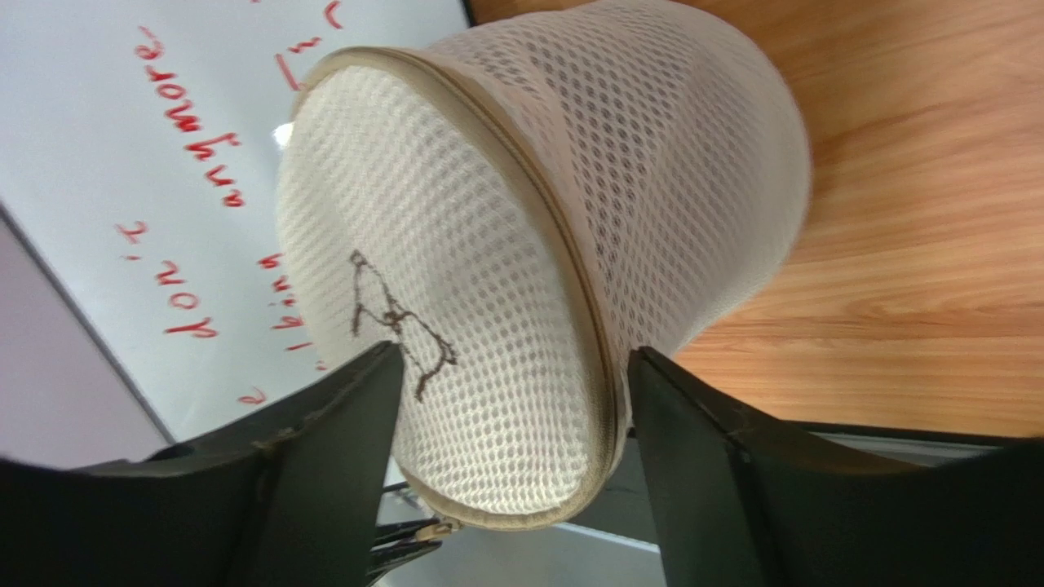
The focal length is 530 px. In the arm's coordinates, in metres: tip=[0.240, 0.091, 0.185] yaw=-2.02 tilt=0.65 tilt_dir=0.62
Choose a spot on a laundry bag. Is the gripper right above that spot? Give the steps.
Laundry bag: at (545, 172)
Going straight down, the gripper lands at: (513, 351)
Gap right in the picture ≈ 0.007 m
Gap up in the picture ≈ 0.054 m
Picture right, in the arm's axes = (cos(yaw), sin(yaw)) = (cos(-2.02), sin(-2.02)) = (-0.434, -0.901)
Picture up, in the arm's axes = (-sin(yaw), cos(yaw)) = (0.901, -0.434)
Move = gap right · picture right + gap up · picture up = 0.007 · (-0.434, -0.901) + 0.054 · (0.901, -0.434) = (0.046, -0.030) m
Target = tip + move = (0.240, 0.091) + (0.046, -0.030) = (0.286, 0.061) m
Length of the move = √(0.046² + (-0.030)²) = 0.055 m
Lined up (within 0.02 m)? 0.055 ≥ 0.02, so no
